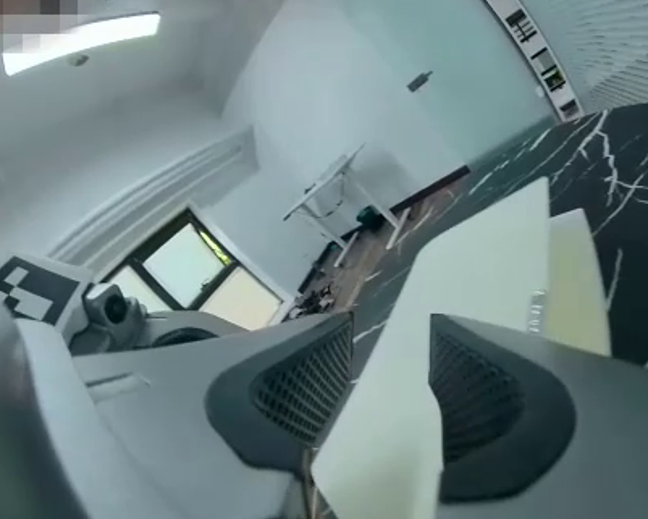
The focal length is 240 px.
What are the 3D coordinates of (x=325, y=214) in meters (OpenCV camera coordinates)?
(0.009, -0.593, 3.262)

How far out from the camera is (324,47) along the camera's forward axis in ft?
5.557

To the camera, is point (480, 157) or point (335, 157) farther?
point (335, 157)

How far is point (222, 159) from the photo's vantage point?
3028mm

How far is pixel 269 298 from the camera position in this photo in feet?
11.047

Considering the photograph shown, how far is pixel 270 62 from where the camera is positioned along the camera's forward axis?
208.2 centimetres

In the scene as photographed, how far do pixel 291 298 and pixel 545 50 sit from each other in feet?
12.288

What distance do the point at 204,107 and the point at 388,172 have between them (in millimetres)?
2666

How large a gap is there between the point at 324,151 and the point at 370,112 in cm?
75.7

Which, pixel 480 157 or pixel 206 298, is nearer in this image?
pixel 480 157

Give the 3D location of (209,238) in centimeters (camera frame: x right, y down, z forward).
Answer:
(-143.7, -21.4, 310.1)

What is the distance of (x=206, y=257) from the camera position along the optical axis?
3.086 m

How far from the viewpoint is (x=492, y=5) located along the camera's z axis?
32.28 inches

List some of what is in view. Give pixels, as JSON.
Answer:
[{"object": "lifted cover", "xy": [479, 261]}]

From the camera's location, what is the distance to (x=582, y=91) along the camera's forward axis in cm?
45.7

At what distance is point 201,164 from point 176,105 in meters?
0.927

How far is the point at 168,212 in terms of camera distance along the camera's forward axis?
2.666 m

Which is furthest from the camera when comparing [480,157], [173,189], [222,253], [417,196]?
[222,253]
